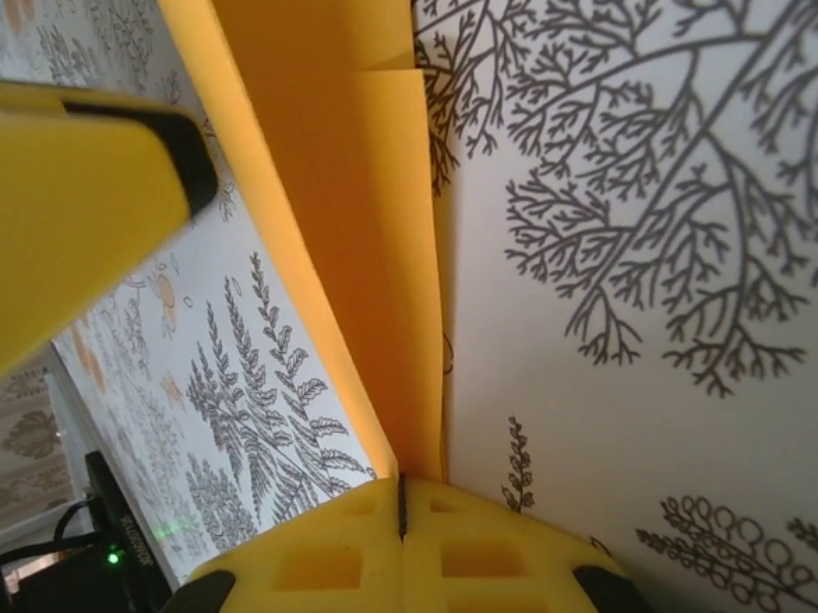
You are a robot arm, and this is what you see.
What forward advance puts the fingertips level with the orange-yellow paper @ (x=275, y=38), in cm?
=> 1.2 centimeters
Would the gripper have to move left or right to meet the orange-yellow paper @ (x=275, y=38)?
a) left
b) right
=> a) left
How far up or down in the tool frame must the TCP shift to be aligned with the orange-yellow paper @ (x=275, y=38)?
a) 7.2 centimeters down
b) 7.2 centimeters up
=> b) 7.2 centimeters up
